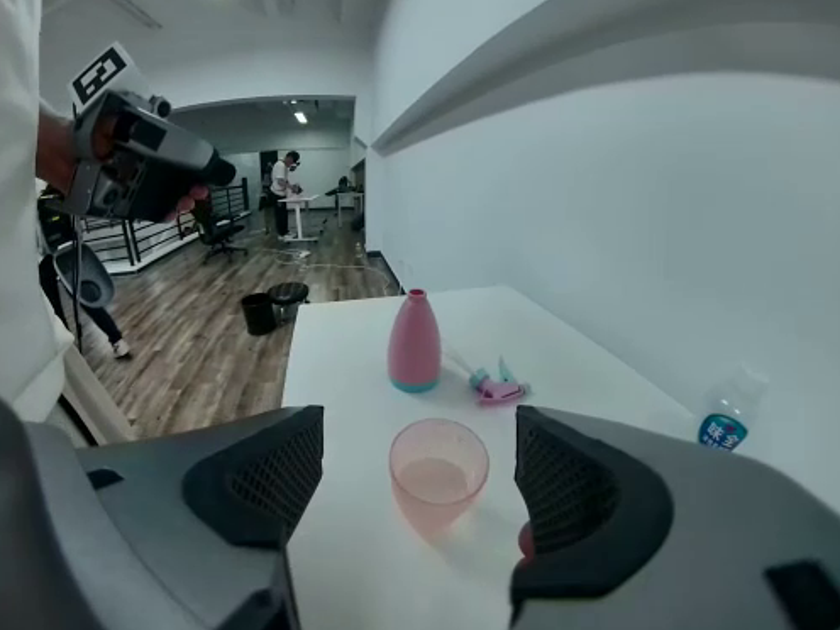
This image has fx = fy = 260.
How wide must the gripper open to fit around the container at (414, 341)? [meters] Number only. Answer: 0.07
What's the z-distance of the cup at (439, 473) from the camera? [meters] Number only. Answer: 0.22
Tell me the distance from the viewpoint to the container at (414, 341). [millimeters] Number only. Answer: 343
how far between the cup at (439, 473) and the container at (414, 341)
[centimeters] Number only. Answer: 17
